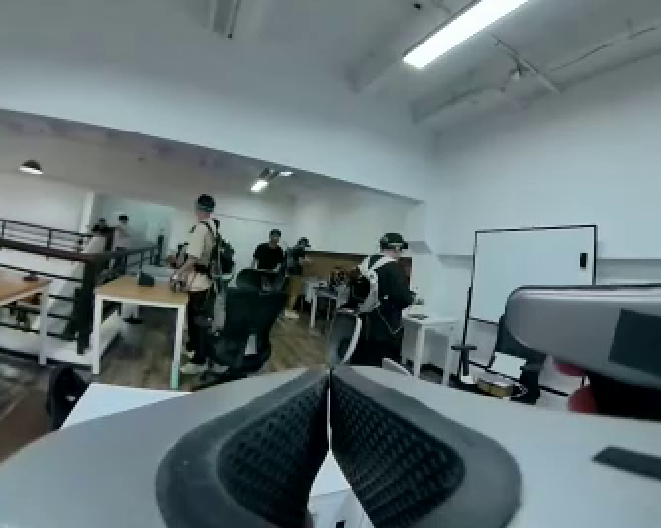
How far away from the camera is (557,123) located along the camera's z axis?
7.209 feet

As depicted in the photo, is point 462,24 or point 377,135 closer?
point 462,24

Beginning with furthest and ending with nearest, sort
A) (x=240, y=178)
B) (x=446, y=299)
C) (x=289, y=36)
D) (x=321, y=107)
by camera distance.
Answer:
(x=240, y=178) → (x=446, y=299) → (x=321, y=107) → (x=289, y=36)

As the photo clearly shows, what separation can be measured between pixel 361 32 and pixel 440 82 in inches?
41.82

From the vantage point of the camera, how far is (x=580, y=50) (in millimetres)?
1651

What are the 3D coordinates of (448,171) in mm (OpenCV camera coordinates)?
(1457, -1117, 3407)

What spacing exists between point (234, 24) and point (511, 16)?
8.139 ft

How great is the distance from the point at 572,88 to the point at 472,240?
72.54 inches

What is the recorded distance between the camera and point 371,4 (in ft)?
6.307

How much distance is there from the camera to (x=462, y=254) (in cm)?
320.2

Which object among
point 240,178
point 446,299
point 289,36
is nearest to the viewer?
point 289,36

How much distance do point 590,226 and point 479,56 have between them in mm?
1799

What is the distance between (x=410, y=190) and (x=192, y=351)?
296.7 cm

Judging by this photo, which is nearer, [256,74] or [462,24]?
[462,24]

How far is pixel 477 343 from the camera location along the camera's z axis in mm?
2884

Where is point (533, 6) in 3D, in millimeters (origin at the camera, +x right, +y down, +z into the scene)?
(1529, -1833, 1455)

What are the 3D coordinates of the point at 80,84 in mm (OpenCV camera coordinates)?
(-2283, -1548, 1900)

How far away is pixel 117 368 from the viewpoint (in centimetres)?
232.2

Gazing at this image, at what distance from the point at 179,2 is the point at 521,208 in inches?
154.88

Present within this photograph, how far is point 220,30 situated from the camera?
2.315 meters

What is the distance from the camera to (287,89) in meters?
2.742

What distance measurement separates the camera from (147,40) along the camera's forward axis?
208.4 centimetres

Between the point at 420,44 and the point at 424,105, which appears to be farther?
the point at 424,105
